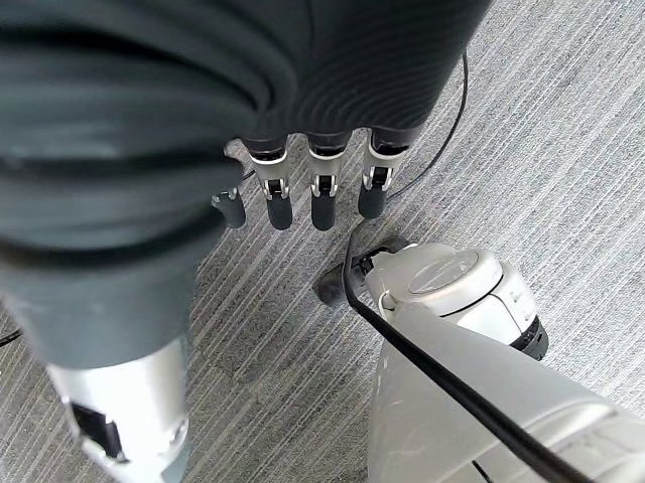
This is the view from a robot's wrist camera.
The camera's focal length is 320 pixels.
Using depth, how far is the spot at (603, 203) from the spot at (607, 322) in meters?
~0.210 meters
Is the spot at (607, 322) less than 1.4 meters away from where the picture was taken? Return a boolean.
true
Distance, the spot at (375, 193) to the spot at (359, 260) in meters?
~0.349 meters
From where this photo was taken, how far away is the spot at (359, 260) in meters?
~0.557 meters
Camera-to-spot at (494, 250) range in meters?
~0.569 meters
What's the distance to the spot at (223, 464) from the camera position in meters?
~0.704 meters
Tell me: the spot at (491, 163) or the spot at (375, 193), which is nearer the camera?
the spot at (375, 193)
